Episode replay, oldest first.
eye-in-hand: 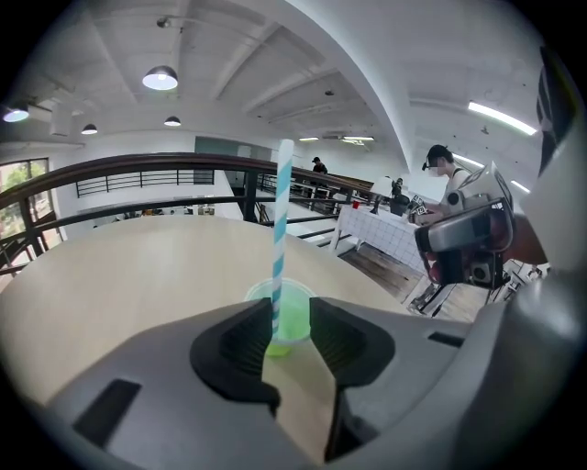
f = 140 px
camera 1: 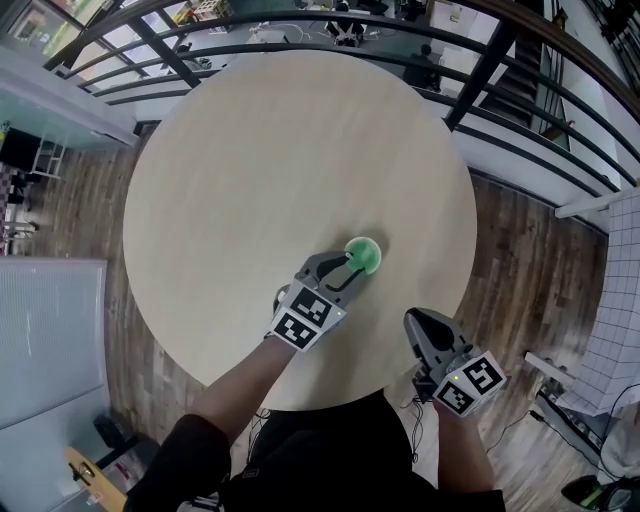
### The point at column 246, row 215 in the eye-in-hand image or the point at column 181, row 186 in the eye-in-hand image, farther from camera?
the point at column 181, row 186 in the eye-in-hand image

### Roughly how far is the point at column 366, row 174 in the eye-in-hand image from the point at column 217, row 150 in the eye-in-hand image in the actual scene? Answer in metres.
around 6.66 meters

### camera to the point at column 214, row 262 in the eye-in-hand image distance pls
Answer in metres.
around 0.27 meters

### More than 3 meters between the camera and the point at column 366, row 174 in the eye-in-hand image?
yes

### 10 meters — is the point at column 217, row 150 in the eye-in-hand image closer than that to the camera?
yes

